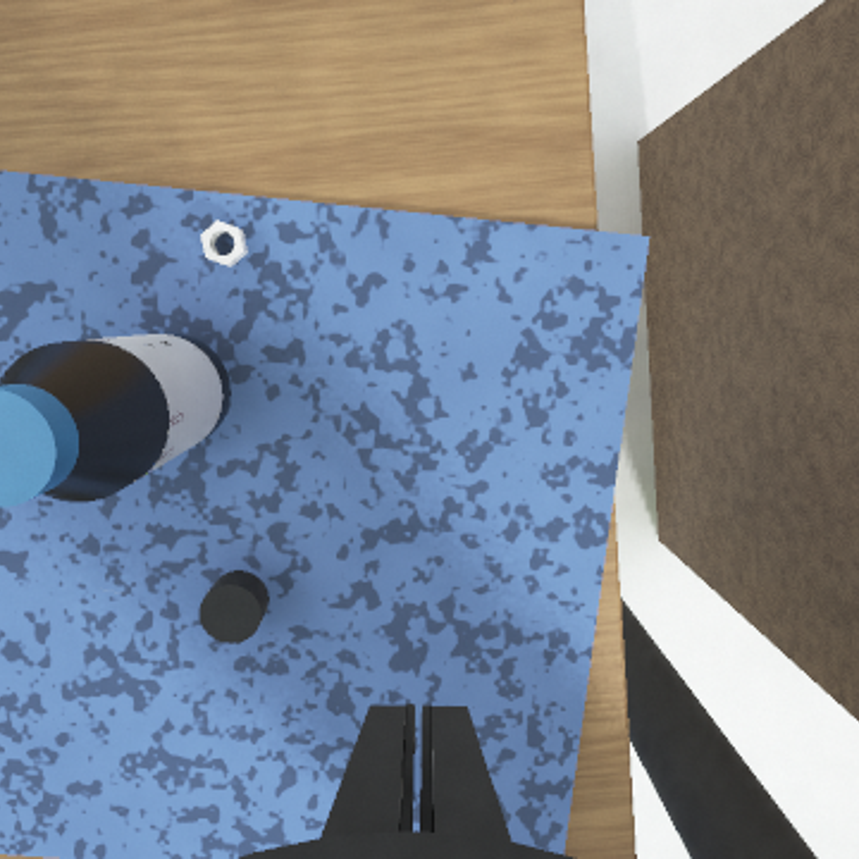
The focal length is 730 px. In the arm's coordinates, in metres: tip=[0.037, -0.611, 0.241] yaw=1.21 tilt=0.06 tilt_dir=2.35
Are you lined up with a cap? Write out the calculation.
Cap: pixel (235, 607)
Going straight down, the gripper lands at: (411, 464)
Error right in the image ≈ -0.076 m
Error up in the image ≈ -0.061 m
Image right, in the arm's axes = (cos(yaw), sin(yaw)) = (cos(1.21), sin(1.21)) = (0.353, 0.936)
Image up, in the arm's axes = (-sin(yaw), cos(yaw)) = (-0.936, 0.353)
Move = error right · image right + error up · image up = -0.076 · (0.353, 0.936) + (-0.061) · (-0.936, 0.353) = (0.030, -0.093) m
Target = tip + move = (0.037, -0.611) + (0.030, -0.093) = (0.067, -0.704) m
Distance to move = √(0.030² + (-0.093)²) = 0.098 m
Lined up (within 0.02 m)? 0.098 ≥ 0.02, so no
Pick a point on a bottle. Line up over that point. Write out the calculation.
Bottle: pixel (82, 418)
Going straight down, the gripper lands at: (411, 464)
Error right in the image ≈ -0.092 m
Error up in the image ≈ 0.037 m
Image right, in the arm's axes = (cos(yaw), sin(yaw)) = (cos(1.21), sin(1.21)) = (0.353, 0.936)
Image up, in the arm's axes = (-sin(yaw), cos(yaw)) = (-0.936, 0.353)
Move = error right · image right + error up · image up = -0.092 · (0.353, 0.936) + 0.037 · (-0.936, 0.353) = (-0.067, -0.073) m
Target = tip + move = (0.037, -0.611) + (-0.067, -0.073) = (-0.030, -0.684) m
Distance to move = √((-0.067)² + (-0.073)²) = 0.099 m
Already lined up (within 0.02 m)? 0.099 ≥ 0.02, so no
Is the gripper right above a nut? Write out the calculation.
Nut: pixel (211, 239)
Going straight down, the gripper lands at: (411, 464)
Error right in the image ≈ -0.085 m
Error up in the image ≈ 0.096 m
Image right, in the arm's axes = (cos(yaw), sin(yaw)) = (cos(1.21), sin(1.21)) = (0.353, 0.936)
Image up, in the arm's axes = (-sin(yaw), cos(yaw)) = (-0.936, 0.353)
Move = error right · image right + error up · image up = -0.085 · (0.353, 0.936) + 0.096 · (-0.936, 0.353) = (-0.120, -0.046) m
Target = tip + move = (0.037, -0.611) + (-0.120, -0.046) = (-0.083, -0.657) m
Distance to move = √((-0.120)² + (-0.046)²) = 0.129 m
Lined up (within 0.02 m)? 0.129 ≥ 0.02, so no
